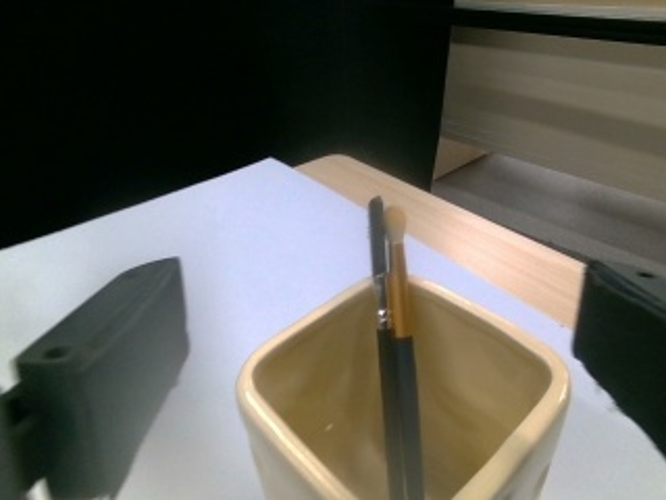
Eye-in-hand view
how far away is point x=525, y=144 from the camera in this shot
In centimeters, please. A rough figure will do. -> 142 centimeters
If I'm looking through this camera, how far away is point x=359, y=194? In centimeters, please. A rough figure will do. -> 51 centimeters
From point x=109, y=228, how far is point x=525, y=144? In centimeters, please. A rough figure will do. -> 132 centimeters
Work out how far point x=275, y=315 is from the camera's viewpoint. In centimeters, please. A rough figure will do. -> 33 centimeters
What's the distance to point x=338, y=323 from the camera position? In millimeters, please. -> 170 millimeters
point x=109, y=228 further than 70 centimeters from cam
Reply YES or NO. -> NO
